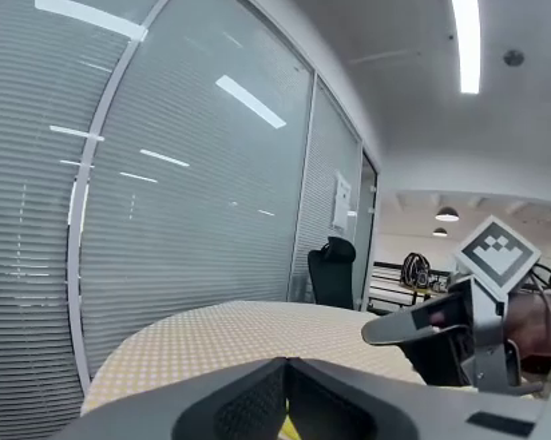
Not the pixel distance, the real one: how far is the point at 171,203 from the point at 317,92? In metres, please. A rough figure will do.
1.33
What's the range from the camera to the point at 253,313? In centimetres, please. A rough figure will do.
65
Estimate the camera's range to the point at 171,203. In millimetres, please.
662
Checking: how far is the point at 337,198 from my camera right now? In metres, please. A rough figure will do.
1.65
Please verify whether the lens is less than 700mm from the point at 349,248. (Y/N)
N.
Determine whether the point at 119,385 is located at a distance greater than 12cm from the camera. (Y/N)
Y.
